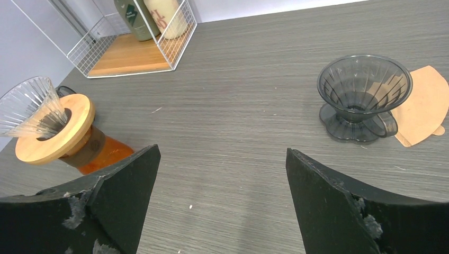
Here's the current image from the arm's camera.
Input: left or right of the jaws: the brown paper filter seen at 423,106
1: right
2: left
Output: 1
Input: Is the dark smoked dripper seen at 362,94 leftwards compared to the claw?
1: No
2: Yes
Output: 1
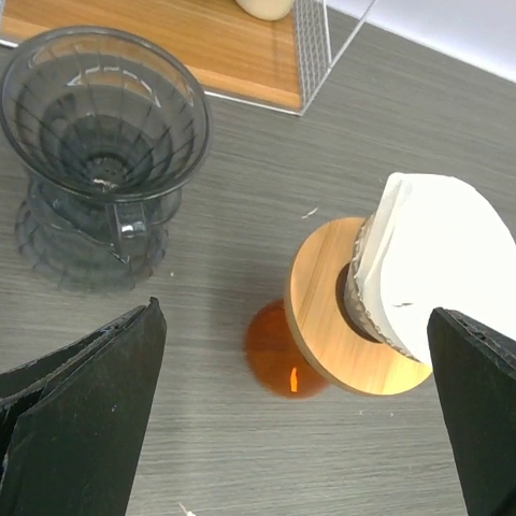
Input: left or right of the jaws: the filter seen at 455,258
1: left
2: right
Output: 2
